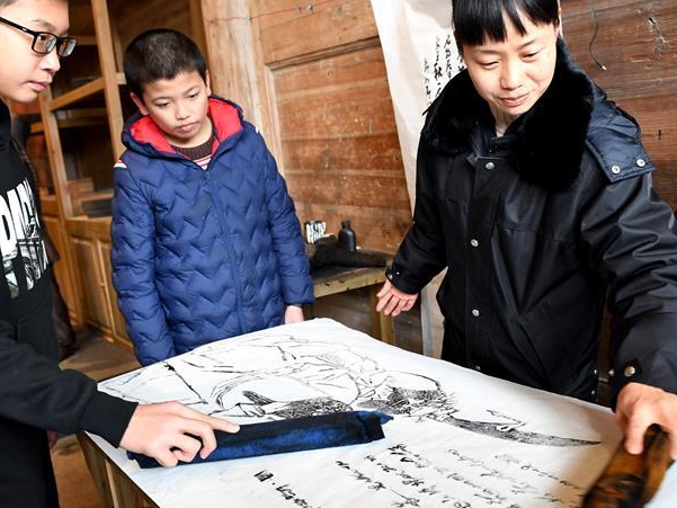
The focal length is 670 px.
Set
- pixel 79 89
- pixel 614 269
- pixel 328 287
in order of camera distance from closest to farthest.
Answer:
pixel 614 269 < pixel 328 287 < pixel 79 89

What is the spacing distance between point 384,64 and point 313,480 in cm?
190

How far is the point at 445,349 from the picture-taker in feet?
4.95

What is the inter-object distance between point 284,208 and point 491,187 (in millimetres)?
975

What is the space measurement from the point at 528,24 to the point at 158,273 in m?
1.28

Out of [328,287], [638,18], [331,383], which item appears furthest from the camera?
[328,287]

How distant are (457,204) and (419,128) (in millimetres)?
1045

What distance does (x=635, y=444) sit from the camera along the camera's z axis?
0.79m

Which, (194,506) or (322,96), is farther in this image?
(322,96)

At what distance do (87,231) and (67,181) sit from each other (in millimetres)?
506

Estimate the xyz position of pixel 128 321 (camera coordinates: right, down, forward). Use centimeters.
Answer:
(-58, 19, 188)

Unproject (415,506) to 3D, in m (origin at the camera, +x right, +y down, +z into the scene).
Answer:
(0.10, 0.32, 0.84)

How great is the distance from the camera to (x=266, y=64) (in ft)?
10.4

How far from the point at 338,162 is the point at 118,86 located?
1438mm

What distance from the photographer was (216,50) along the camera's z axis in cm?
320

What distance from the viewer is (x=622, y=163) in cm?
109

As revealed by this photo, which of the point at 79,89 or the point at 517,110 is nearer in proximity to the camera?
the point at 517,110

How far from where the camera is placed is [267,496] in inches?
35.4

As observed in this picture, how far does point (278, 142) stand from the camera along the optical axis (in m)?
3.28

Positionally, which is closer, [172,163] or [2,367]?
[2,367]

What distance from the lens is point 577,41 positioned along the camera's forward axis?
5.95 ft

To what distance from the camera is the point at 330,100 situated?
2.86 m

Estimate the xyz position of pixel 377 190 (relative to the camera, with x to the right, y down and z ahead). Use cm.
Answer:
(16, -25, 269)
